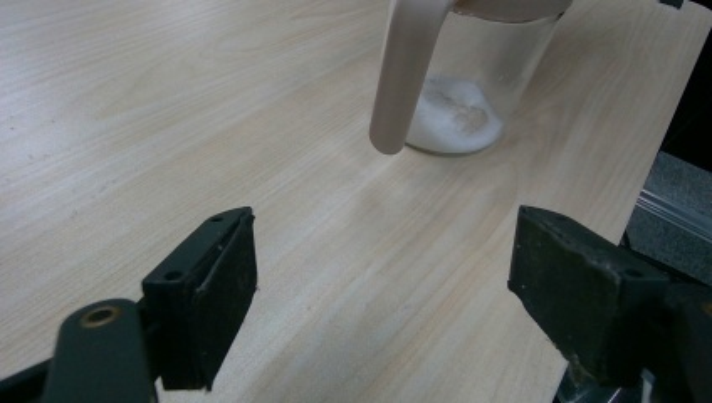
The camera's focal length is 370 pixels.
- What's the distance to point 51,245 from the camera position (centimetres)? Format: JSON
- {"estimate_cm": 14.5}
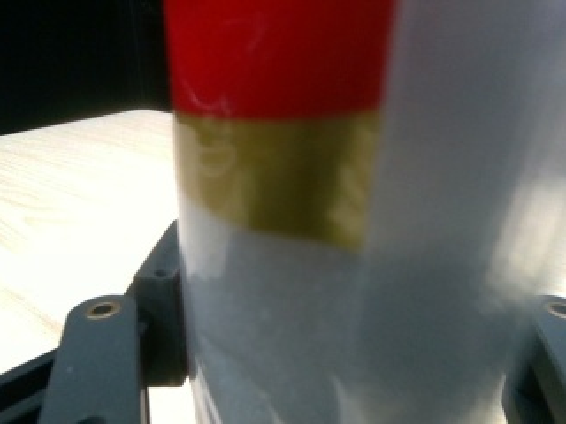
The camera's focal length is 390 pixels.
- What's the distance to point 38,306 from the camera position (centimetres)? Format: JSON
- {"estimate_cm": 21.4}
